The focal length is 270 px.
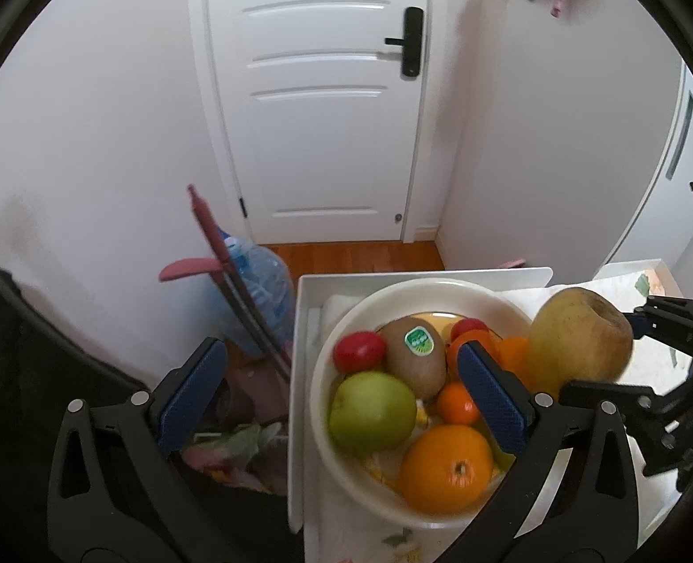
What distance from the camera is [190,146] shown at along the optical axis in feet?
2.35

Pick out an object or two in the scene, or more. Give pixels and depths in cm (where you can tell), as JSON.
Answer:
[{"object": "kiwi", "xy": [416, 360], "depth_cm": 17.1}, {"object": "water bottle", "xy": [257, 293]}, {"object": "white tray", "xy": [301, 389], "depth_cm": 16.7}, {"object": "white door", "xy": [318, 124], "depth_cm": 87.1}, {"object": "green apple", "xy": [371, 412], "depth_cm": 13.8}, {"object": "white bowl", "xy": [434, 288], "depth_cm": 22.3}]

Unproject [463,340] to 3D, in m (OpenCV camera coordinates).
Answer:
(0.080, 0.042, 0.173)

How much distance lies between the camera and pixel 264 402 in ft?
2.73

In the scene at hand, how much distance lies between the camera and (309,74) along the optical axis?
2.344 feet

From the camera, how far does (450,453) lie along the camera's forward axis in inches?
4.79

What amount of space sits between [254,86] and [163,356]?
2.994 feet

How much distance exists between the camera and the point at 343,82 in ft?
2.46

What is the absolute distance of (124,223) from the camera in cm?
45.7

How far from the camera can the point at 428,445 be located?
13.2cm

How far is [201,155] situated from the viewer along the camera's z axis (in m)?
0.80

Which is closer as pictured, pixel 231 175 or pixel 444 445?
pixel 444 445

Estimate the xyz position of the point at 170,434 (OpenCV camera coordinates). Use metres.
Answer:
(-0.052, 0.047, 0.059)

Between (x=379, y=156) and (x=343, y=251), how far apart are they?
49.5 cm

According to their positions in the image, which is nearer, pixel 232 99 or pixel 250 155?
pixel 232 99

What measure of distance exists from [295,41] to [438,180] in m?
0.81

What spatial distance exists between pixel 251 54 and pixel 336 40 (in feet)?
0.95

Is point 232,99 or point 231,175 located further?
point 231,175
